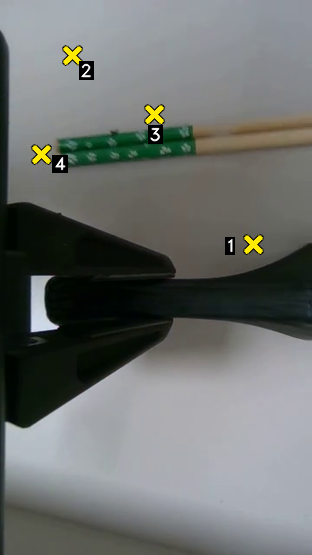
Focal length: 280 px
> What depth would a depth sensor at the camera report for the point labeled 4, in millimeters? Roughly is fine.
Around 168 millimetres
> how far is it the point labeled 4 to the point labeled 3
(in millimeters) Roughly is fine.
Around 71 millimetres
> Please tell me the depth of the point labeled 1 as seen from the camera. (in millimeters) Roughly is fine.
Around 151 millimetres
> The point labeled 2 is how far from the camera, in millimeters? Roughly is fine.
Around 164 millimetres
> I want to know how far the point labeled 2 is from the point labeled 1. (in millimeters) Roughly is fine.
Around 151 millimetres
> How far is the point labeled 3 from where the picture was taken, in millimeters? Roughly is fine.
Around 156 millimetres
